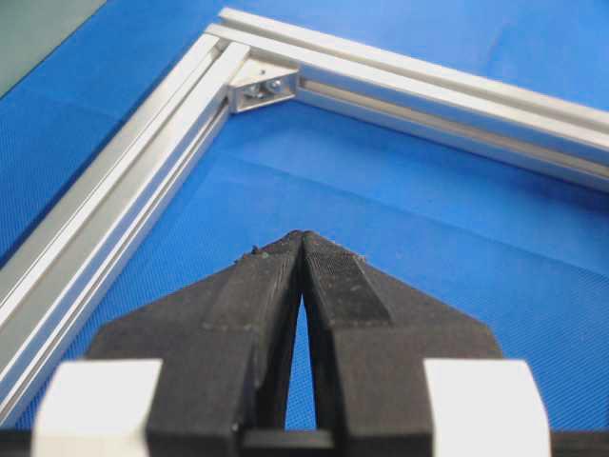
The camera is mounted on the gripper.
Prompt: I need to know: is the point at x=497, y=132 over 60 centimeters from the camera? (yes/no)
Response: no

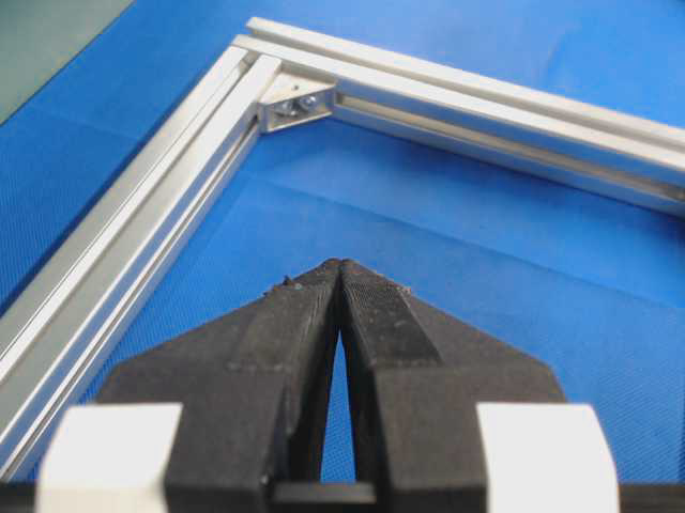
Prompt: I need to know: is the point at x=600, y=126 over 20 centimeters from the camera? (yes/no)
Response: yes

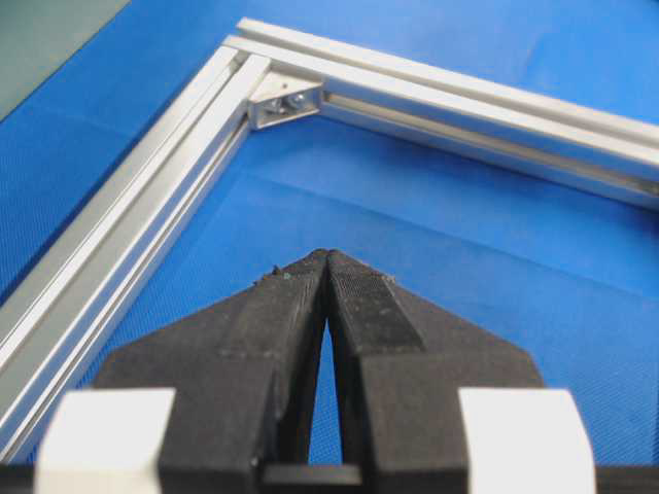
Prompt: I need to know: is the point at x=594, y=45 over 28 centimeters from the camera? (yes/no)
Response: yes

